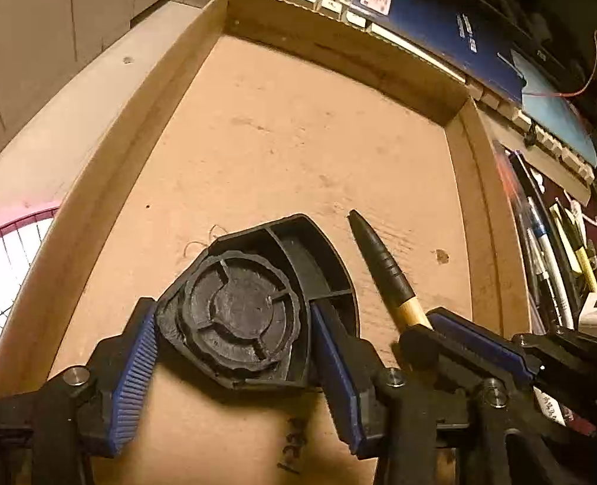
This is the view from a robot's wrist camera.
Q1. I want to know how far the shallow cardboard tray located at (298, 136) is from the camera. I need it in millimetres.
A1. ~202 mm

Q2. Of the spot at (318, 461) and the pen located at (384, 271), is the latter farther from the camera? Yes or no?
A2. Yes

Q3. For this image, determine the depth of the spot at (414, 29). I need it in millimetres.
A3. ~275 mm

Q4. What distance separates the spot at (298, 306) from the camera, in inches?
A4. ~4.7 in

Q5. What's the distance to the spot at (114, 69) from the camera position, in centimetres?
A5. ~110.4 cm

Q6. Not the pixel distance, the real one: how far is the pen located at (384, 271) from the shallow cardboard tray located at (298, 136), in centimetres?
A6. ~9.1 cm

